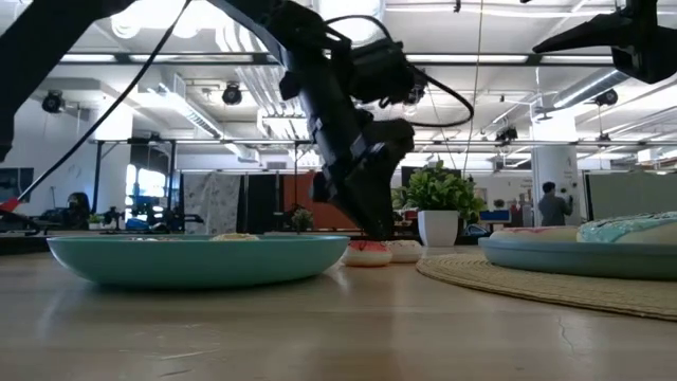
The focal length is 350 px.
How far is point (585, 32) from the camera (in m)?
0.307
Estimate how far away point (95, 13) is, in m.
0.421
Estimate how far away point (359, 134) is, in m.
0.307
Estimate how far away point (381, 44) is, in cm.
42.1
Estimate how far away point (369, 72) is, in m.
0.396
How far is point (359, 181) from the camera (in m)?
0.355
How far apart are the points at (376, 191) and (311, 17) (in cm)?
20.8
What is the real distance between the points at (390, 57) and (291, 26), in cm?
11.8
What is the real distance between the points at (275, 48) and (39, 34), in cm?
25.8
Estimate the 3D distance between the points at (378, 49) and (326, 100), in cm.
9.3
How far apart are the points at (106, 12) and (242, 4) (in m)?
0.180
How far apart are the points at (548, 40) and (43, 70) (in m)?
0.553
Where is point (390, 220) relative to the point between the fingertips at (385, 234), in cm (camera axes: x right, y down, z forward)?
0.4, -1.6, -1.4
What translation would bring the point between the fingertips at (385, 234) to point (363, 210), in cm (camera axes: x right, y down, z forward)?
-2.3, -2.6, 1.9
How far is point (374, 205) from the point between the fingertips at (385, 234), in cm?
4.1
